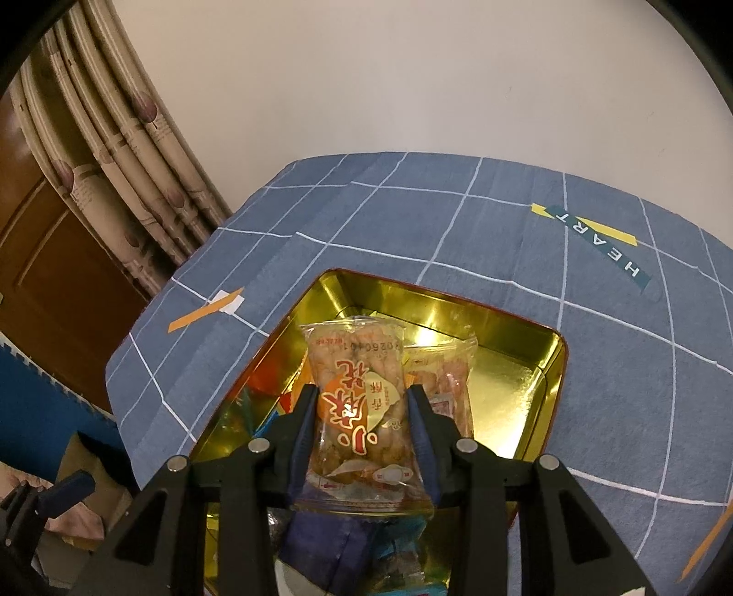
> the depth at the surface at (298, 294)? Roughly is fine.
The estimated depth of the surface at (298, 294) from the camera is 28 cm.
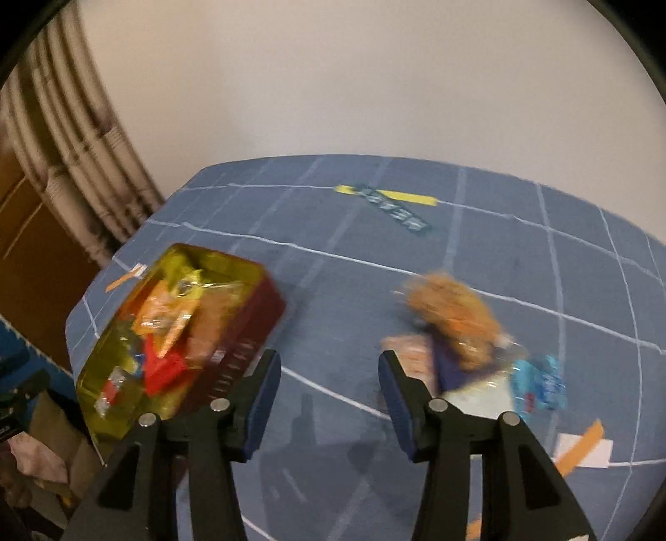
> the depth at the surface at (318, 492)? Roughly is fine.
The estimated depth of the surface at (318, 492) from the camera is 13 cm.
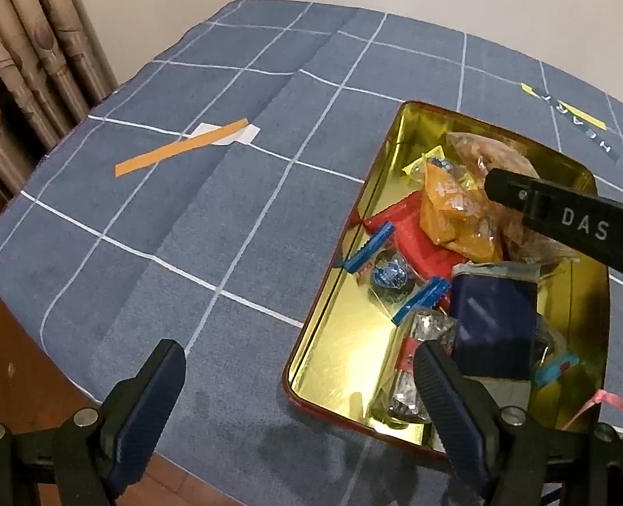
> the depth at the surface at (407, 447)? Roughly is fine.
The estimated depth of the surface at (407, 447) from the camera is 14 cm.
